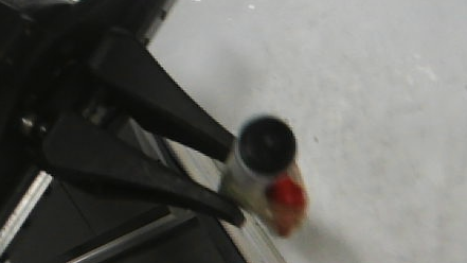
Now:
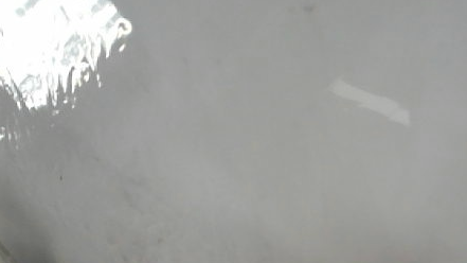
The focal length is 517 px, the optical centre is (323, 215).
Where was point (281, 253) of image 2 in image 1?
[461, 30]
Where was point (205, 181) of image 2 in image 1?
out of view
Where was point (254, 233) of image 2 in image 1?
[434, 11]
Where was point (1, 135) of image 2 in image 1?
out of view
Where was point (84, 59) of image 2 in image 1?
out of view
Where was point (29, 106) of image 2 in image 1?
out of view
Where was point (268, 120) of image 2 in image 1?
out of view
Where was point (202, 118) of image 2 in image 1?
out of view
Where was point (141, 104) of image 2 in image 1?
out of view
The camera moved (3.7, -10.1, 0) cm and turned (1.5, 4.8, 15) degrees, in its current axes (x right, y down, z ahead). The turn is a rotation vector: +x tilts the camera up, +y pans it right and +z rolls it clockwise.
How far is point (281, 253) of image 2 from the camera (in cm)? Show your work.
Match in image 1: (461, 30)
Lens distortion: small
Without the rotation = (461, 30) rotated by (-1.5, -4.8, -15) degrees = (366, 25)
Parallax in y = 25 - 253 = -228 px
Pixels from centre = 25 - 215 = -190 px
Depth = (focal length * move down - pixels from centre * move ahead) / parallax = (517 * (-10.1) - (-190) * 0) / (-228) = (-5221.7 - 0) / (-228) = -5221.7 / (-228) = 22.9 cm
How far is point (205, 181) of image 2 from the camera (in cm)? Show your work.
Match in image 1: out of view, so can't triangulate
Depth by eye ~ 25.8 cm
